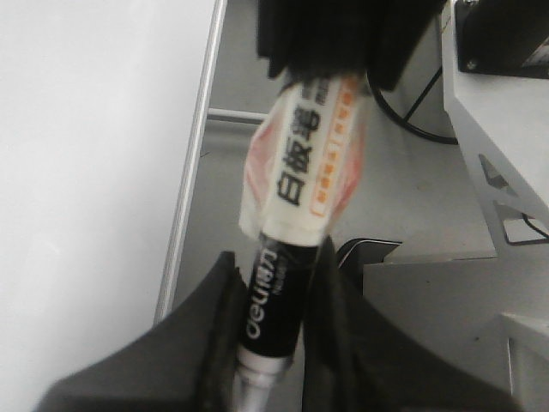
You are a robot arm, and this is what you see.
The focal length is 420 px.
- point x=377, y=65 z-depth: 9.0 centimeters
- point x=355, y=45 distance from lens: 9.0 centimeters
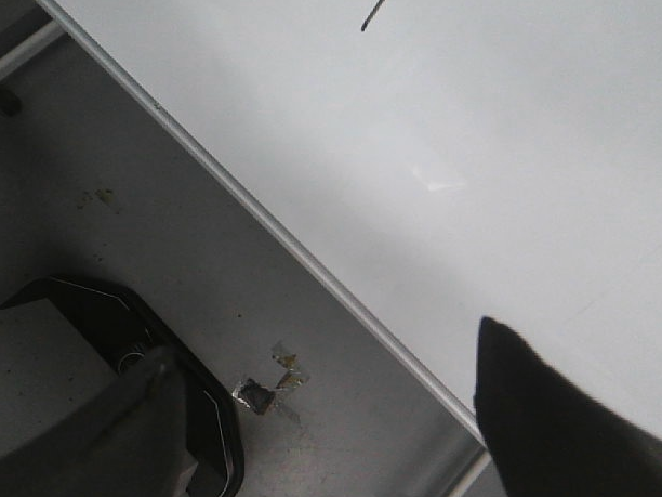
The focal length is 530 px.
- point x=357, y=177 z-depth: 39.3 centimeters
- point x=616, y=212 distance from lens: 30.0 centimeters
